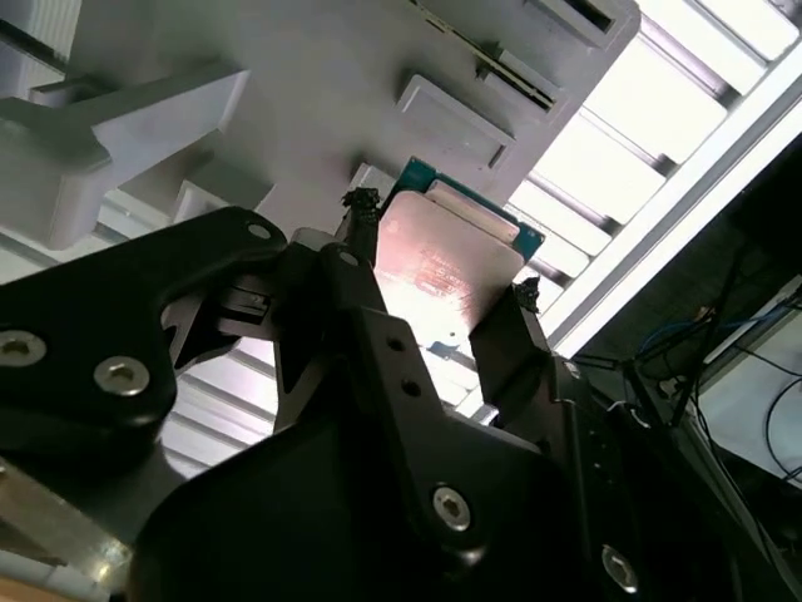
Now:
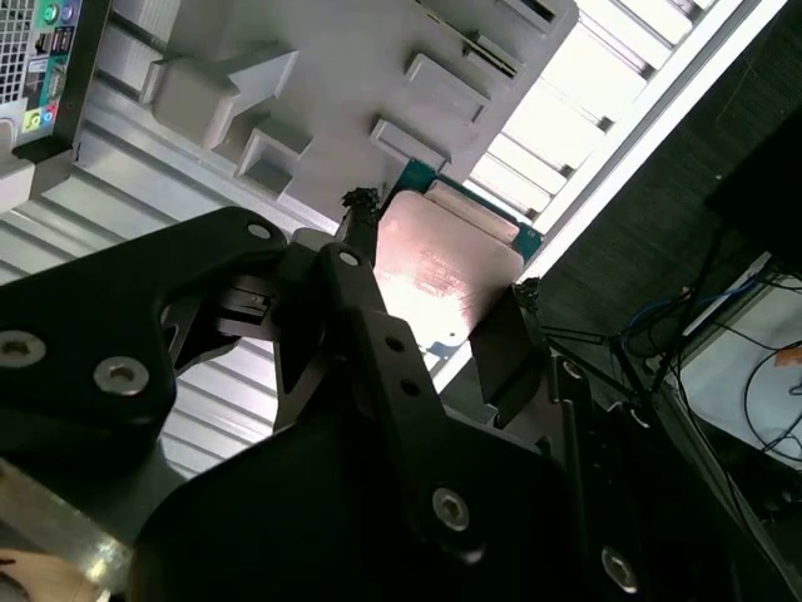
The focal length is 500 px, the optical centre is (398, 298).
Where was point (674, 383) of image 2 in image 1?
[692, 409]
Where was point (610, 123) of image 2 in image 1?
[673, 165]
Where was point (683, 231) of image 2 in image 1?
[702, 248]
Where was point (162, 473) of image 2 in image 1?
on the gripper
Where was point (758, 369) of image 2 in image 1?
[782, 396]
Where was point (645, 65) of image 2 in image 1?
[726, 89]
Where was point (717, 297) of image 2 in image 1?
[742, 324]
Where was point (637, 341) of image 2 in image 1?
[651, 365]
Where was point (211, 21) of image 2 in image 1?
[126, 30]
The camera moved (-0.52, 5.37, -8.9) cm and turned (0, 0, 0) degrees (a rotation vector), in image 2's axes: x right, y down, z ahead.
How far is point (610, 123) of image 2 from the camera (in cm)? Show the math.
In image 1: (673, 165)
Lens distortion: small
Without the rotation = (673, 165) rotated by (0, 0, 0) degrees = (673, 165)
Parallax in x = 673 - 610 = 63 px
Pixels from centre = 673 - 398 = 275 px
Depth = (focal length × move right - pixels from centre × move ahead) / parallax = (500 × (-0.52) - 275 × (-8.9)) / 63 = (-260 - (-2447.5)) / 63 = 2187.5 / 63 = 34.7 cm
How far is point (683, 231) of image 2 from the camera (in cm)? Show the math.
In image 1: (702, 248)
Lens distortion: small
Without the rotation = (702, 248) rotated by (0, 0, 0) degrees = (702, 248)
Parallax in x = 702 - 683 = 19 px
Pixels from centre = 702 - 398 = 304 px
Depth = (focal length × move right - pixels from centre × move ahead) / parallax = (500 × (-0.52) - 304 × (-8.9)) / 19 = (-260 - (-2705.6)) / 19 = 2445.6 / 19 = 128.7 cm
